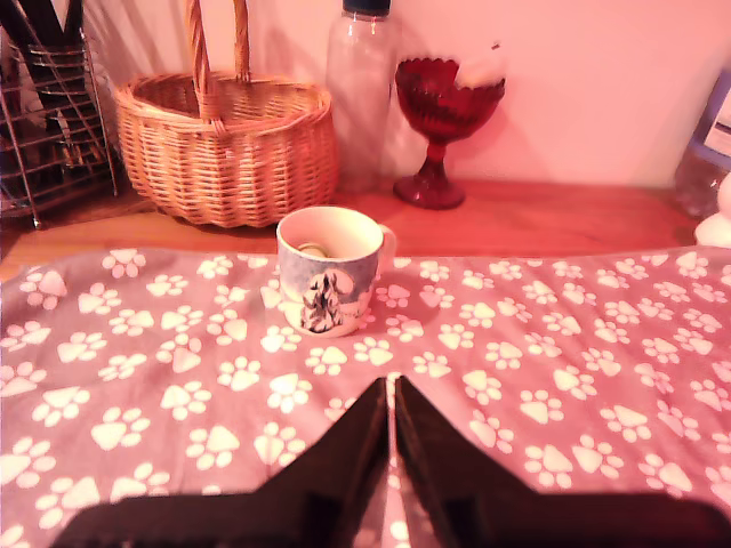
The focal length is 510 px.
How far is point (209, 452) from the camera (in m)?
0.323
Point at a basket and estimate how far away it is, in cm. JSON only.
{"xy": [223, 148], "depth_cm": 46.8}
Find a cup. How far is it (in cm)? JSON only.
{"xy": [327, 267], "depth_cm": 37.4}
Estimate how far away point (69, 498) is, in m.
0.291
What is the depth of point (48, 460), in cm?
30.8
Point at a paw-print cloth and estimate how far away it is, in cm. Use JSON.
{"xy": [548, 344], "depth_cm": 43.9}
